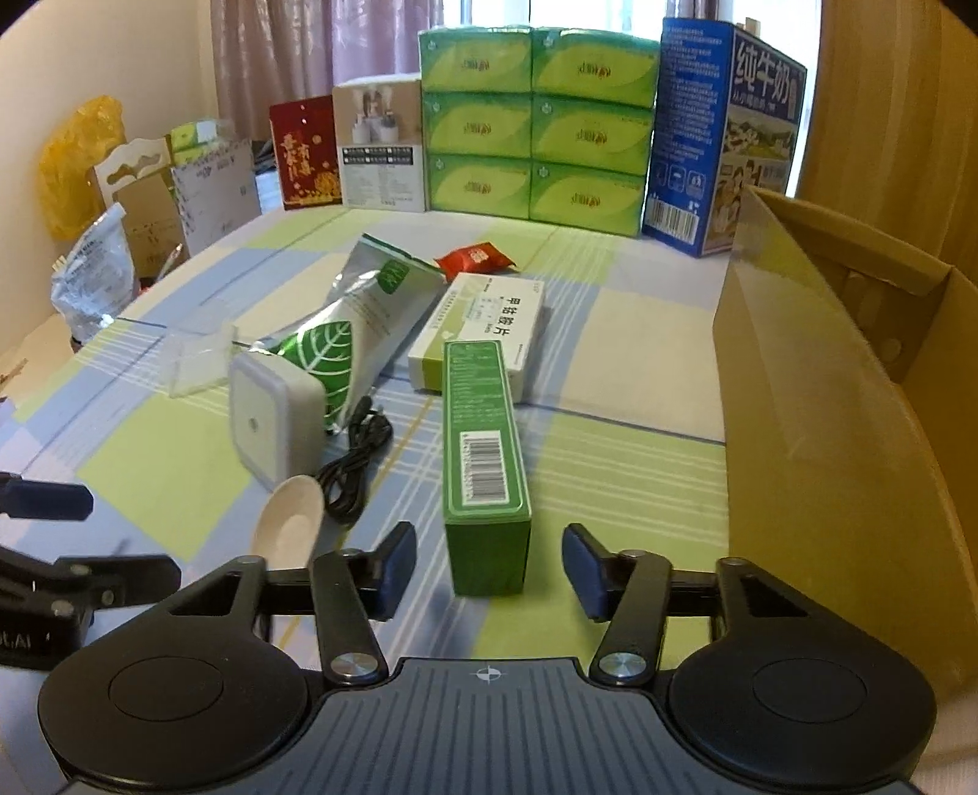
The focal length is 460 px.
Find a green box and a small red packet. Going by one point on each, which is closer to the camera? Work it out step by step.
Green box: pixel (483, 479), depth ≈ 16.6 cm
Small red packet: pixel (480, 258), depth ≈ 39.5 cm
Compare the depths: 16.6 < 39.5
Closer to the camera: green box
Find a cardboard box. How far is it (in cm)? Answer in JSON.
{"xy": [378, 111], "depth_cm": 46.1}
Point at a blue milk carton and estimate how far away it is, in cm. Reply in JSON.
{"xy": [728, 106], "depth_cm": 33.5}
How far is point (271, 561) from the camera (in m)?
0.190
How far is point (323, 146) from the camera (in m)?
0.516
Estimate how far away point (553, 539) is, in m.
0.212
